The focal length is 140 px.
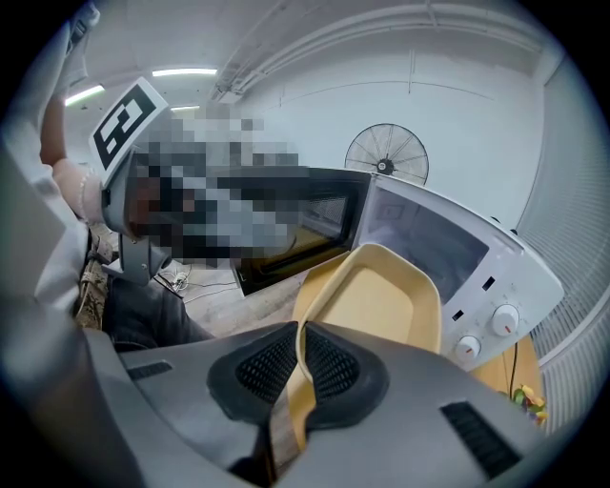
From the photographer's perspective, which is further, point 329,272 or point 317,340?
point 329,272

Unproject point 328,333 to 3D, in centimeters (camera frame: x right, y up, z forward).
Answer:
(1.6, -5.6, 8.5)

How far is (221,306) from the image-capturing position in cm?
97.5

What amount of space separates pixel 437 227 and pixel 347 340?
0.539 metres

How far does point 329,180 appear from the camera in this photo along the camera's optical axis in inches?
12.50

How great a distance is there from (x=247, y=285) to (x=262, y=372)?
0.202 metres

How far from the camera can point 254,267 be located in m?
0.258

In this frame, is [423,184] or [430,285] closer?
[430,285]

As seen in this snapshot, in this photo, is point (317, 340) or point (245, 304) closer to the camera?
point (317, 340)

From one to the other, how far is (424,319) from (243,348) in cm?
18.9

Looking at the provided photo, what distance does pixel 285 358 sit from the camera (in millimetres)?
90

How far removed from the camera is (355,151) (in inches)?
54.45

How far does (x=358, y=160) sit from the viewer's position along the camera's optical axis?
1.380 metres

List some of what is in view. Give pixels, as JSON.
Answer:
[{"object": "dials", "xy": [505, 320]}]

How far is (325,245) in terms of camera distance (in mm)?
403

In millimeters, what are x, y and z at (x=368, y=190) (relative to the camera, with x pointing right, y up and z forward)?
(164, 147, 337)

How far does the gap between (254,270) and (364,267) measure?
191 millimetres

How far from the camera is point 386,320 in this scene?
0.144 m
